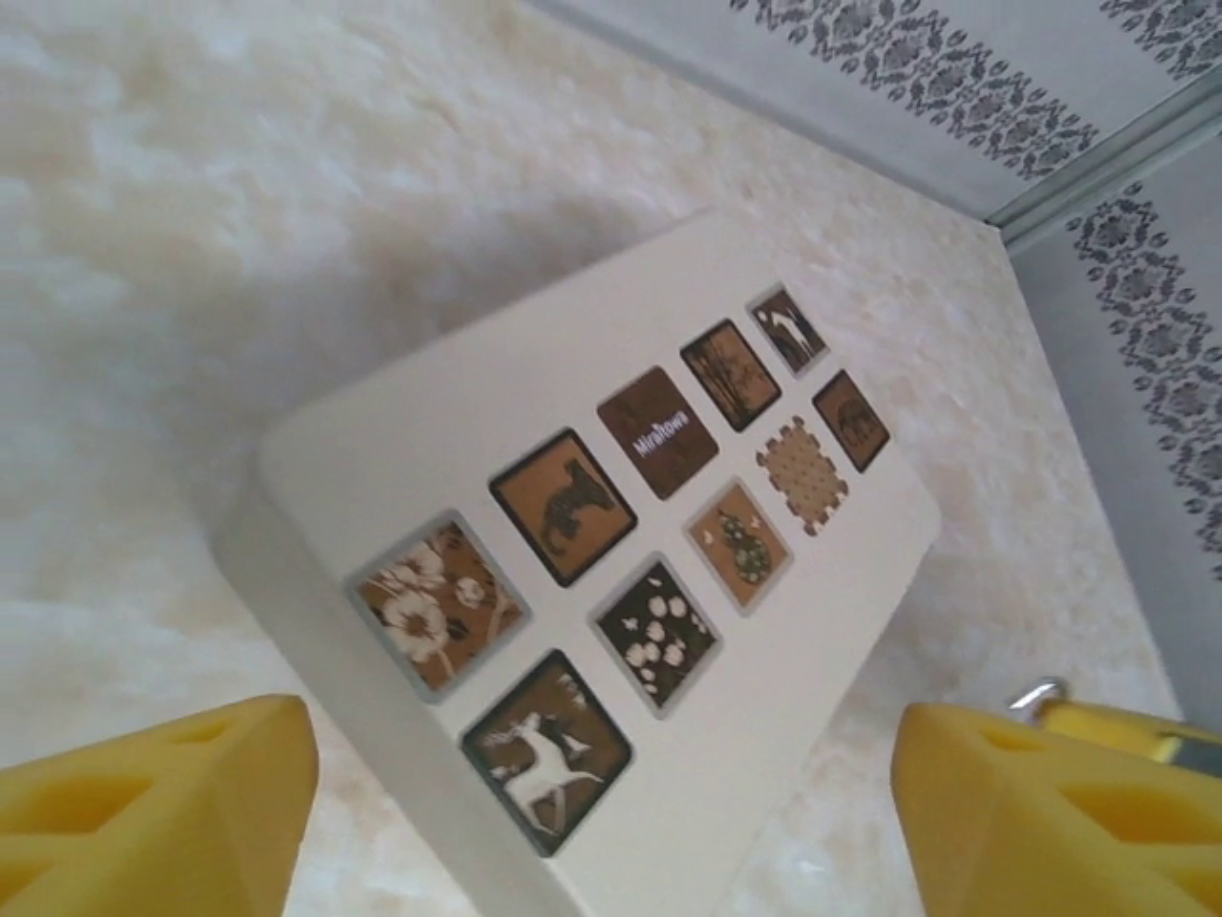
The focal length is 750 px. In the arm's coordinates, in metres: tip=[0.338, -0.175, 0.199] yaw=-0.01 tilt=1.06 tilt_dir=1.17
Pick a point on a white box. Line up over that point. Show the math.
White box: pixel (405, 447)
Going straight down, the gripper lands at: (260, 804)
Error right in the picture ≈ 0.001 m
Error up in the picture ≈ 0.087 m
Picture right, in the arm's axes = (cos(yaw), sin(yaw)) = (cos(-0.01), sin(-0.01)) = (1.000, -0.010)
Picture up, in the arm's axes = (-sin(yaw), cos(yaw)) = (0.010, 1.000)
Move = error right × picture right + error up × picture up = 0.001 × (1.000, -0.010) + 0.087 × (0.010, 1.000) = (0.002, 0.087) m
Target = tip + move = (0.338, -0.175) + (0.002, 0.087) = (0.340, -0.088) m
Length of the move = √(0.002² + 0.087²) = 0.087 m
Lined up before moving (within 0.02 m)? 0.087 ≥ 0.02, so no
